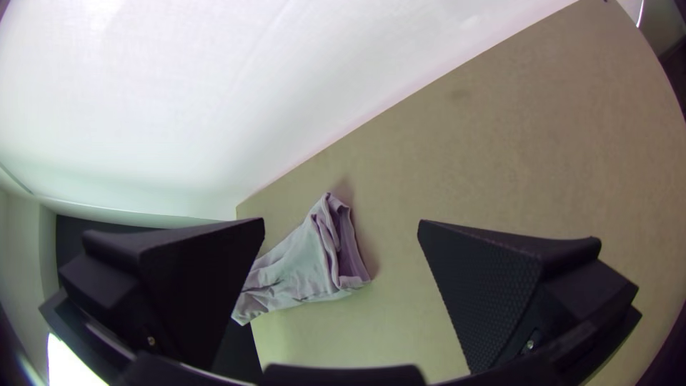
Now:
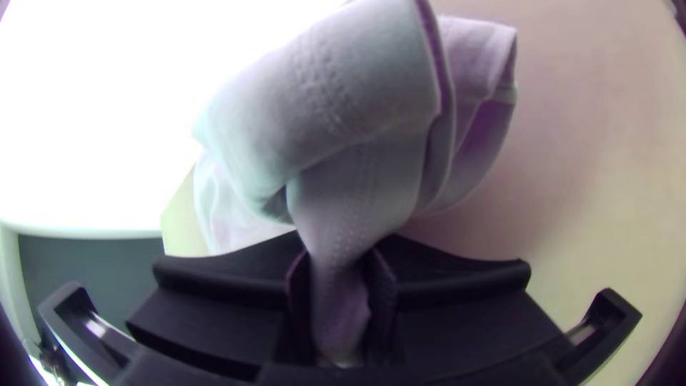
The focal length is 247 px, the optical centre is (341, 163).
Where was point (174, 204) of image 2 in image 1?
[275, 191]
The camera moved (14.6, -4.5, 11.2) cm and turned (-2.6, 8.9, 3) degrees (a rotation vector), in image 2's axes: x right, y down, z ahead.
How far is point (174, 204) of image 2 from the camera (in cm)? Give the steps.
Match in image 1: (275, 191)
Lens distortion: too large to triangulate
Depth ~ 51.3 cm
